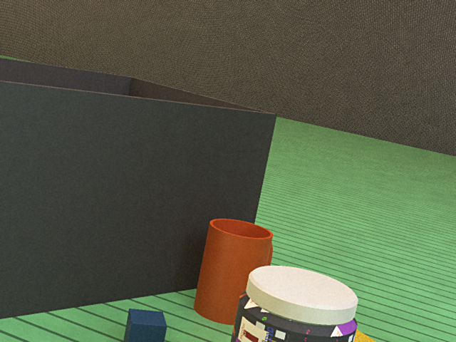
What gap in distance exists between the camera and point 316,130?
11.435 ft

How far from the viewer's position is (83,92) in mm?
618

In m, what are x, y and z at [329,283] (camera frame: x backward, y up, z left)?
(-0.502, -0.086, -0.077)

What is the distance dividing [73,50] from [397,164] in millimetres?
2611

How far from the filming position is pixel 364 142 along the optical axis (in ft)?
11.028

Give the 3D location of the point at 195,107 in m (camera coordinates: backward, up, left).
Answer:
(-0.722, 0.069, 0.035)

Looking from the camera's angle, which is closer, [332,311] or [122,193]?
[332,311]

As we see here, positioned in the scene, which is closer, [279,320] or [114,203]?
[279,320]

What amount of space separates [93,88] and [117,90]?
0.043m

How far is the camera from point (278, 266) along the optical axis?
0.520m

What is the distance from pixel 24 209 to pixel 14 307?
0.316 ft

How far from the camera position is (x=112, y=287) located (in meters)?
0.703

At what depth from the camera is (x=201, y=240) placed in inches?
30.82

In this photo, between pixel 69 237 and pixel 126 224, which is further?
pixel 126 224

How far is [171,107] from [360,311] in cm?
35.7

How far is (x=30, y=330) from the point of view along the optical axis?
60.6 centimetres

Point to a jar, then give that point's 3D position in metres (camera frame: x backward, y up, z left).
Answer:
(294, 308), at (-0.450, -0.093, -0.045)

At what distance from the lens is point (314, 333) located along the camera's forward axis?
17.72 inches
